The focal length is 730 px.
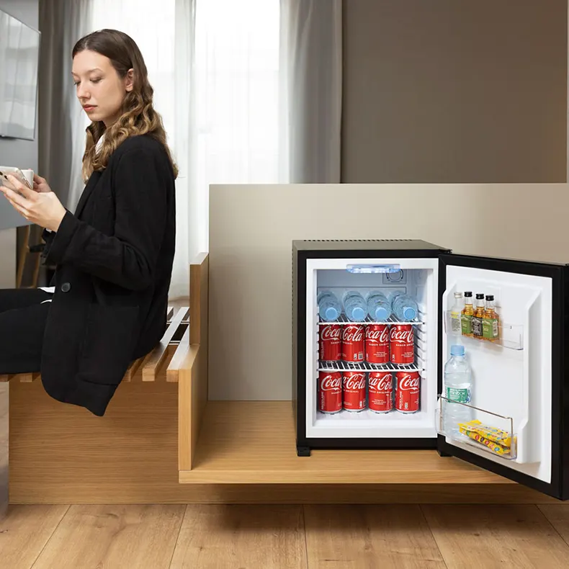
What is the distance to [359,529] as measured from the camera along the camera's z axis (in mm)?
2012

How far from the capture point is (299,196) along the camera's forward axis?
8.02 feet

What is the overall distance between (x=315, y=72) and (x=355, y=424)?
4.42 metres

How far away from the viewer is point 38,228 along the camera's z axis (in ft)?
20.7

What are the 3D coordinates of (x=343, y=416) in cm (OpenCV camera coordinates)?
(17, 39, 213)

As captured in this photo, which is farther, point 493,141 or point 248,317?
point 493,141

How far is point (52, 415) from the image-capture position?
2.18 metres

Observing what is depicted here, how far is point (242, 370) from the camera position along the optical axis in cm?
251

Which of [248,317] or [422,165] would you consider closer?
[248,317]

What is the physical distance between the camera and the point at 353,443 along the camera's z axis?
2051 mm

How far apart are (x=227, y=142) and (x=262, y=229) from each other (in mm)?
3797

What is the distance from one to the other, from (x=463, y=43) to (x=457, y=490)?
15.5ft

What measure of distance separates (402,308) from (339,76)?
13.7 feet

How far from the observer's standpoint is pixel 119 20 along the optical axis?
5.99 m

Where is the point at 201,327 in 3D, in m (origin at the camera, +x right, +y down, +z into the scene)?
(-0.26, 0.13, 2.30)

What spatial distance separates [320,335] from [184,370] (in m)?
0.49

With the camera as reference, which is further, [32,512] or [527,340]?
[32,512]

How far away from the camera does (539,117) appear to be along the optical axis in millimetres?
6102

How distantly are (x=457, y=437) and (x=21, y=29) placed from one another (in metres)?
3.87

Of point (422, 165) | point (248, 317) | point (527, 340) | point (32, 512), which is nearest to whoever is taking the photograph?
point (527, 340)

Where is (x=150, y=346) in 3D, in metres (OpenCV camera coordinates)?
(-0.38, 0.17, 2.04)

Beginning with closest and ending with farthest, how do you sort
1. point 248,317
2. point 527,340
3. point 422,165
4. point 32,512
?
1. point 527,340
2. point 32,512
3. point 248,317
4. point 422,165

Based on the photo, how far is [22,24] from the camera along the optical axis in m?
4.51
